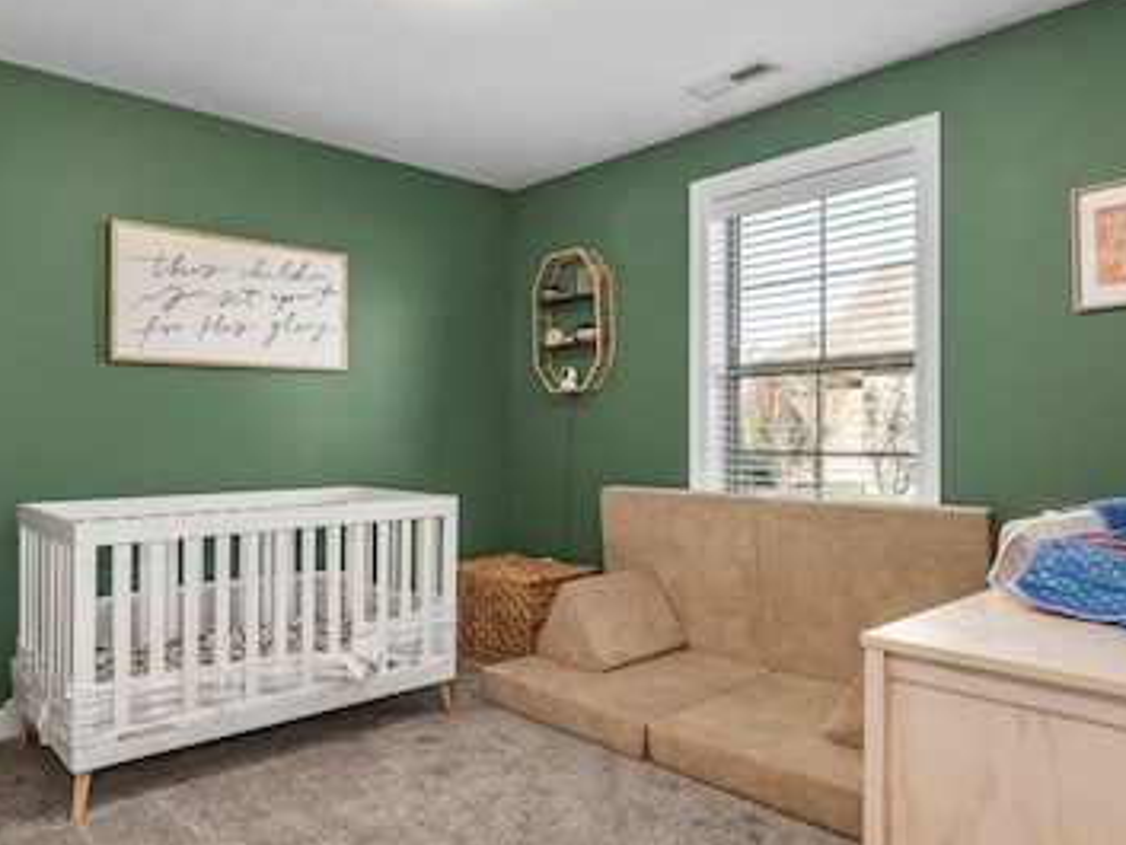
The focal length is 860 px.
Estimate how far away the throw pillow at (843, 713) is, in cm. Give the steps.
Opposite edges: (861, 666), (860, 749)
Real size ≈ 23.9 cm
Size in the image = √((861 − 860)² + (749 − 666)²) = 83 px
Depth = focal length × real size / size in the image = 860 × 23.9 / 83 = 247.6 cm
